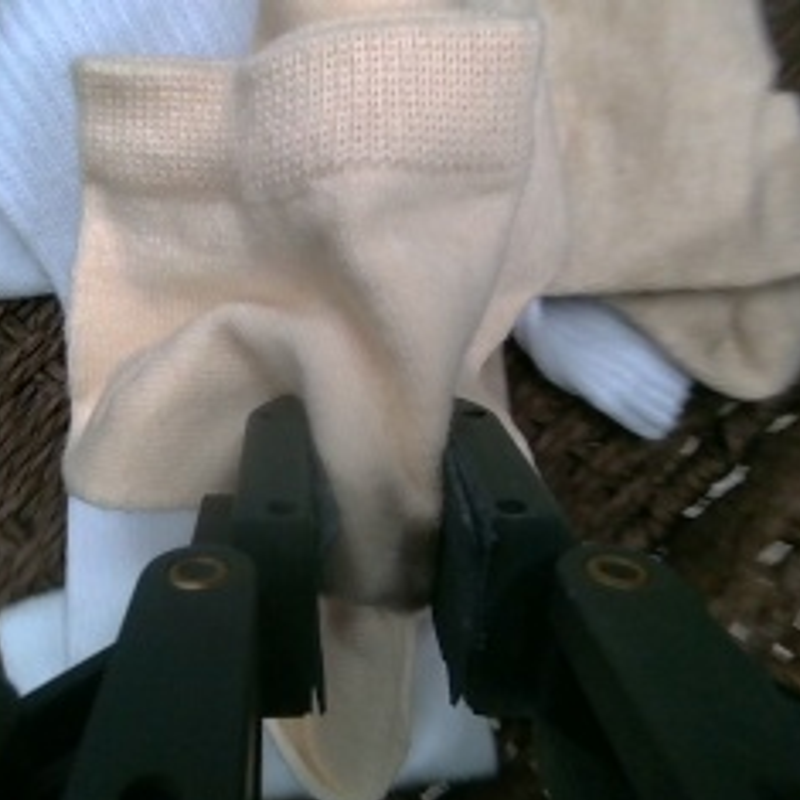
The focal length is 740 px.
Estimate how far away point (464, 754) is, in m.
0.14
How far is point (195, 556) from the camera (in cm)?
7.2
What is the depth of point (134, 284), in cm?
10.6
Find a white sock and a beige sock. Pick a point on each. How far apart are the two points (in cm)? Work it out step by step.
White sock: pixel (594, 352), depth ~ 16.1 cm
Beige sock: pixel (308, 175), depth ~ 8.5 cm
Gap in the image plane ~ 6.5 cm
Depth gap = 16.1 - 8.5 = 7.6 cm
Total distance = sqrt(gap in the image plane**2 + depth gap**2) = sqrt(6.5**2 + 7.6**2) = 10.0 cm
